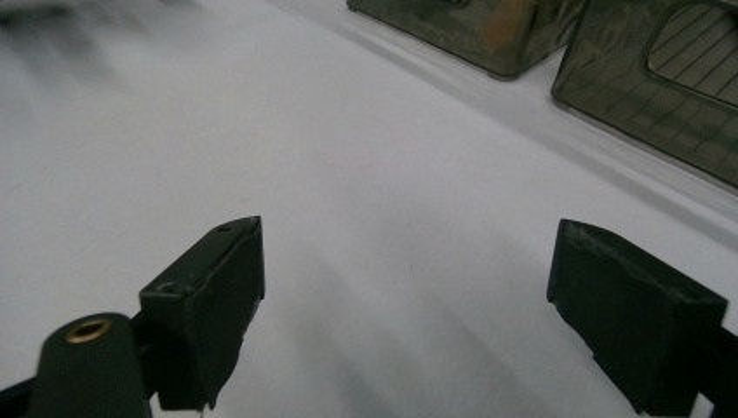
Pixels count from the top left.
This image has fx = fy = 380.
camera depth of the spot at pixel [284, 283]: 14.0 centimetres
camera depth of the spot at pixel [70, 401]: 4.5 centimetres
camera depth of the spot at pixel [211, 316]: 6.6 centimetres
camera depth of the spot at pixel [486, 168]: 17.2 centimetres
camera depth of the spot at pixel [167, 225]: 16.0 centimetres
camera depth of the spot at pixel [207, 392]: 6.5 centimetres
